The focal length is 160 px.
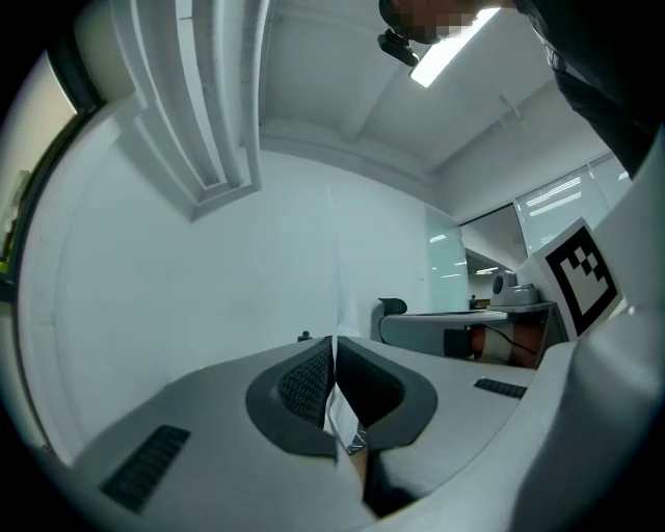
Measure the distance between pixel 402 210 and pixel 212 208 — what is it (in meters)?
2.038

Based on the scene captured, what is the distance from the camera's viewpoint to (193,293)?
0.970 m

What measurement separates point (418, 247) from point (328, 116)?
2.042 metres

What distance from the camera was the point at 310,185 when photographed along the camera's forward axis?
146.8 cm

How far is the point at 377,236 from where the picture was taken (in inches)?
63.16

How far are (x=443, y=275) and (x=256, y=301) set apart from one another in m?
2.153

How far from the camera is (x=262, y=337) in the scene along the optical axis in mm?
1079

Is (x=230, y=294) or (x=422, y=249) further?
(x=422, y=249)

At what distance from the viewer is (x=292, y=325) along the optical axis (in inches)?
46.26

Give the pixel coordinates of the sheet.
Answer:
(341, 416)

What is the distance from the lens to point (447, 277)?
1.839 metres

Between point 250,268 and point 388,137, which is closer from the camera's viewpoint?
point 250,268

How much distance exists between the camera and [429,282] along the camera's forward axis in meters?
1.719

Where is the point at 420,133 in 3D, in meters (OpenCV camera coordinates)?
(1.229, -1.836, 1.686)

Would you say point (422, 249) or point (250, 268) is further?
point (422, 249)

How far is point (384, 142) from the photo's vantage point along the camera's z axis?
1.953 metres

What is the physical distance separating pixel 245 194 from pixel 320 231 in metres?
0.766

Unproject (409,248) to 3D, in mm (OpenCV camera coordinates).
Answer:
(888, -159, 1721)
